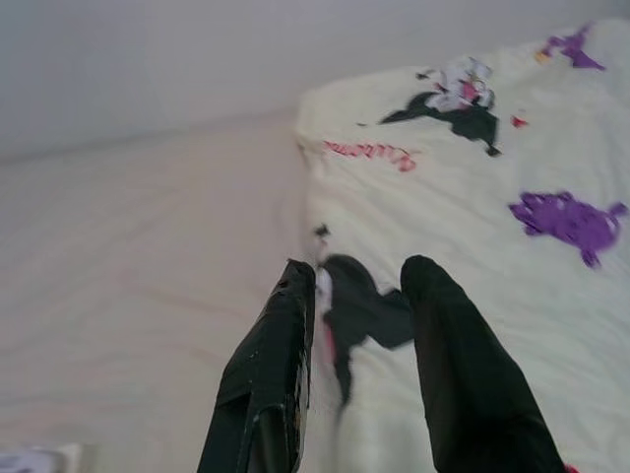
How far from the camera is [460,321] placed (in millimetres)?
76

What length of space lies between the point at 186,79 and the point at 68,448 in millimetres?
699

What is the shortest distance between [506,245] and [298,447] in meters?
0.399

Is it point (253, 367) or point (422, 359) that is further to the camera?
point (422, 359)

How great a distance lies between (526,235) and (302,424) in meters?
0.416

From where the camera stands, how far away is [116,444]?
0.371m

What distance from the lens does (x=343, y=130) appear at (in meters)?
0.634

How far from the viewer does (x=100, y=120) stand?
865mm

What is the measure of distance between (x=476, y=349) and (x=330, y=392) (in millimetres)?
328

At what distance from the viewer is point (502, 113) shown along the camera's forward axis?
23.62 inches

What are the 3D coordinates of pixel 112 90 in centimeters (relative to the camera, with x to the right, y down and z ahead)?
(-43.4, -30.9, 83.2)

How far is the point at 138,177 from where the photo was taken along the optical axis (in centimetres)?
77.8

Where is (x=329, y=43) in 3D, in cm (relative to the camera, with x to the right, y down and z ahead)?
(1.8, -39.0, 80.4)

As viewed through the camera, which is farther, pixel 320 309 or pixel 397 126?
pixel 397 126

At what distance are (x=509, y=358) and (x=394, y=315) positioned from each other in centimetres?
30.7

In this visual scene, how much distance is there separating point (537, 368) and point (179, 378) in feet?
1.100

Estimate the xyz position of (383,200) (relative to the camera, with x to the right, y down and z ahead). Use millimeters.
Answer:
(77, -45, 491)

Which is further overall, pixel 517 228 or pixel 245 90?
pixel 245 90

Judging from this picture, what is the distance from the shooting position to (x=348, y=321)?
1.222 ft

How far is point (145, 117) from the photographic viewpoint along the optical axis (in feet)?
2.841

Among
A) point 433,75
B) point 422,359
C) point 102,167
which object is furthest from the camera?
point 102,167

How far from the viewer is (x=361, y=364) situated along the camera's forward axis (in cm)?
33.8

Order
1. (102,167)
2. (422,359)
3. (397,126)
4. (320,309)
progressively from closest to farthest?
(422,359) < (320,309) < (397,126) < (102,167)
